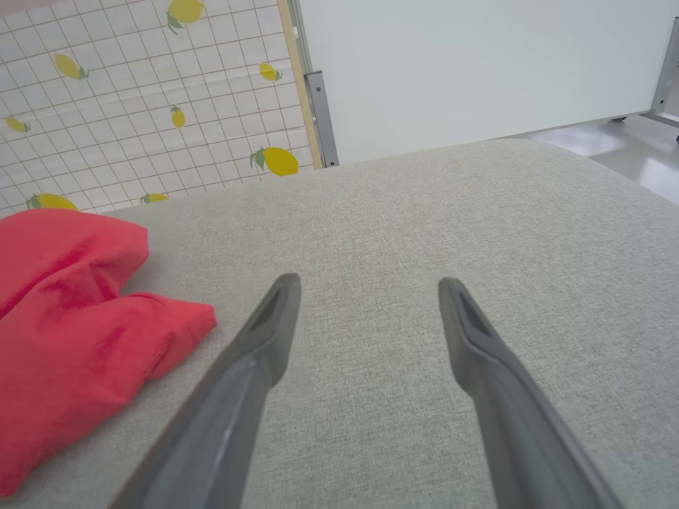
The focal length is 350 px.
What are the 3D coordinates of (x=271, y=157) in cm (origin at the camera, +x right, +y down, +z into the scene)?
(-17.6, -25.5, 91.7)

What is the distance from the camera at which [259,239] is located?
0.30 meters

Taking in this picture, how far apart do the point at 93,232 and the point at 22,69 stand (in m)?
0.80

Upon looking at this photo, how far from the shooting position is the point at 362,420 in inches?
6.48

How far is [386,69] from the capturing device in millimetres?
992

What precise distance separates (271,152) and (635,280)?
0.84 meters

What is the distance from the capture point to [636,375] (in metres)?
0.16

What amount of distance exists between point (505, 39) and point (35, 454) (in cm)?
125.5

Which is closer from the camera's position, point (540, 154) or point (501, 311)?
point (501, 311)

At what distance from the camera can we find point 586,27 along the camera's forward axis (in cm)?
97.3

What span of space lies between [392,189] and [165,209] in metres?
0.26

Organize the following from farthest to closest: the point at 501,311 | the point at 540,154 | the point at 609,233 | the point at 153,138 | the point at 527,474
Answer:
the point at 153,138, the point at 540,154, the point at 609,233, the point at 501,311, the point at 527,474

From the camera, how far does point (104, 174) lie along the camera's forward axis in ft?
2.94

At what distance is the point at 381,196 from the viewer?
33.9 cm

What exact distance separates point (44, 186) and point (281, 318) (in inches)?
43.52

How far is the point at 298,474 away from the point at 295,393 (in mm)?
38

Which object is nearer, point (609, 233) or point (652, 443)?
point (652, 443)

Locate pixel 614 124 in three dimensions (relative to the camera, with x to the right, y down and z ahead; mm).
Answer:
(1061, -504, 1264)

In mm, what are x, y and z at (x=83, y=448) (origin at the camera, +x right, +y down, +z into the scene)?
(-128, 97, 176)

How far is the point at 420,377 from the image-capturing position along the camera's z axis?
177mm

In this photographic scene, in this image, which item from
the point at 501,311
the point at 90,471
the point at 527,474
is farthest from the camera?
the point at 501,311

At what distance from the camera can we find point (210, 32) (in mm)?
748
